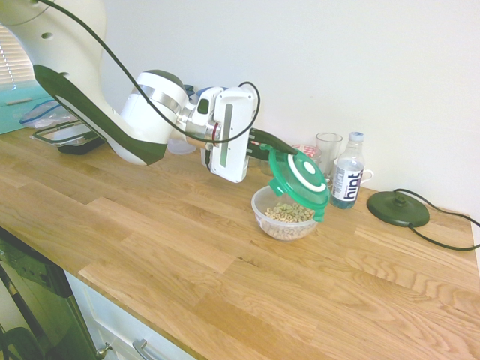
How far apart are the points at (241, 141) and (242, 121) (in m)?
0.042
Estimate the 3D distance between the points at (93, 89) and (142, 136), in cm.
12.7
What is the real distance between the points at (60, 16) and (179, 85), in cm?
25.0
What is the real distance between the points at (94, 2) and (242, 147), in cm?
34.0
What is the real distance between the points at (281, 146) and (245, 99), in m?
0.113
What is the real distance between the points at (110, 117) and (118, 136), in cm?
3.7
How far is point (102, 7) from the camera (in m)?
0.357
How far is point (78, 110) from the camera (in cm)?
40.4
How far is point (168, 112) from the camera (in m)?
0.534
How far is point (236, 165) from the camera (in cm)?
62.2
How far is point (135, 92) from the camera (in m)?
0.521
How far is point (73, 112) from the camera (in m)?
0.419
